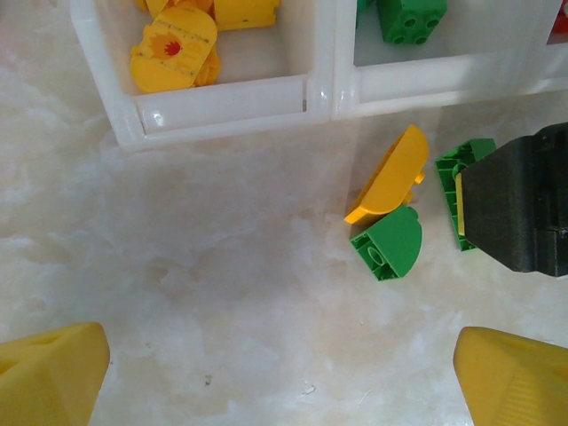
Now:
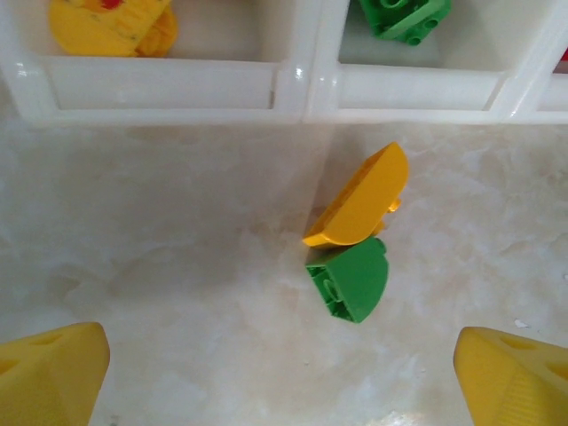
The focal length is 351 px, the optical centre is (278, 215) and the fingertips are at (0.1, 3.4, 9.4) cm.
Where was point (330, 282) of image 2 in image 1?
[373, 249]
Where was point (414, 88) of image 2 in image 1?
[423, 77]
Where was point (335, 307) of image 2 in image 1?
[381, 272]
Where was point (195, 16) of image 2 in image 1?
[233, 51]
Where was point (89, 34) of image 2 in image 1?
[159, 76]
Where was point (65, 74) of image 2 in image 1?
[147, 107]
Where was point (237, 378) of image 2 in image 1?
[303, 340]
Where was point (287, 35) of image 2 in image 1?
[311, 51]
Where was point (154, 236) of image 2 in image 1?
[222, 228]
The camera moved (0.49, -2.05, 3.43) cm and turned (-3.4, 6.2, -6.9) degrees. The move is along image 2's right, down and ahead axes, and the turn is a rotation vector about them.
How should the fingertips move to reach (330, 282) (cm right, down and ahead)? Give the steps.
Match in image 1: (373, 249)
Lens distortion: small
Corrected for the turn = (373, 249) rotated by (3.4, -6.2, 6.9) degrees = (330, 236)
Shift in y = 236 − 282 = -46 px
Pixels from centre = 236 − 215 = 21 px
Depth = (focal length × move down − pixels from centre × move ahead) / shift = (351 × (-2.05) − 21 × 3.43) / (-46) = (-719.55 − 72.03) / (-46) = -791.58 / (-46) = 17.2 cm
Right of the camera = (x − centre x) × depth / focal length = (330 − 278) × 17.2 / 351 = 2.5 cm
Down from the camera = (y − centre y) × depth / focal length = (282 − 215) × 17.2 / 351 = 3.3 cm
Offset = (right, down, depth) − fingertips = (2.5, 3.3, 17.2) − (0.1, 3.4, 9.4) = (2.4, -0.1, 7.8) cm
Between the fingers? no
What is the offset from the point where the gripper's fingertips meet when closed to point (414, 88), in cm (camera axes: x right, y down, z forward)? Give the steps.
Match in image 1: (423, 77)
Lens distortion: small, but the shift is too small to rely on once the turn is undone
Depth ≈ 17.0 cm
Right of the camera ≈ 6.7 cm
Down from the camera ≈ -6.3 cm
Offset = (right, down, depth) − fingertips = (6.7, -6.3, 17.0) − (0.1, 3.4, 9.4) = (6.6, -9.7, 7.6) cm
Between the fingers? no
